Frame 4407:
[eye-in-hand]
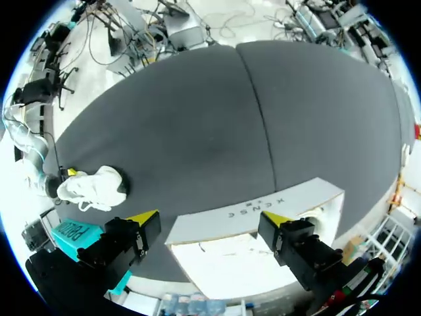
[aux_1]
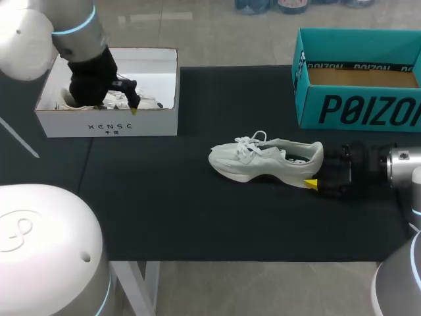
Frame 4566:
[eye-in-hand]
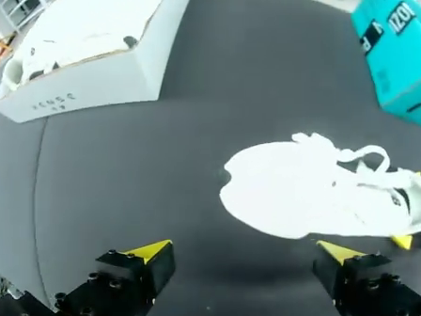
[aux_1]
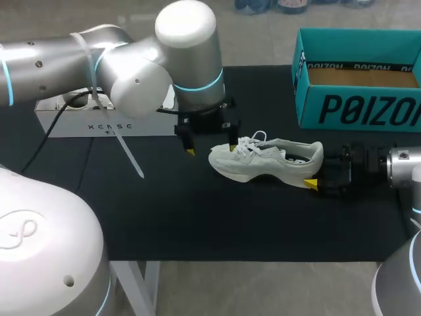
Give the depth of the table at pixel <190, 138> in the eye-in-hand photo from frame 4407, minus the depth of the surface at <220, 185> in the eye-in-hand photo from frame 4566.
51 mm
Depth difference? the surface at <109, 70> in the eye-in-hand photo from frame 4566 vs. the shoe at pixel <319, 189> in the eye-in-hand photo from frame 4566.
about 42 mm
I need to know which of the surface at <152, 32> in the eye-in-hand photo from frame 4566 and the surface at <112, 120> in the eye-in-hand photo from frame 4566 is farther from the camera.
the surface at <112, 120> in the eye-in-hand photo from frame 4566
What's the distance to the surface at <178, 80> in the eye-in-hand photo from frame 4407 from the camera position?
about 261 mm
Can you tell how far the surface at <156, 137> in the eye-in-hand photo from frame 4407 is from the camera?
about 287 mm
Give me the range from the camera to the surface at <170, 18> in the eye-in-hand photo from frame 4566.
about 245 mm
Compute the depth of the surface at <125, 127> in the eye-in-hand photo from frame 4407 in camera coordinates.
about 287 mm
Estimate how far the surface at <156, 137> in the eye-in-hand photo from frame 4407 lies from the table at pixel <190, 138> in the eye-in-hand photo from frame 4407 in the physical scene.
about 78 mm
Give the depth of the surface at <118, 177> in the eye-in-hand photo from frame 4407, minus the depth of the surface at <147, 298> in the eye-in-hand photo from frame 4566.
201 mm
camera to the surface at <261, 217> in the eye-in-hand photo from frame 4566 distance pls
about 175 mm
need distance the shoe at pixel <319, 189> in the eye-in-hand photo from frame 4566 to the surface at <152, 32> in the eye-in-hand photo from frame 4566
about 249 mm
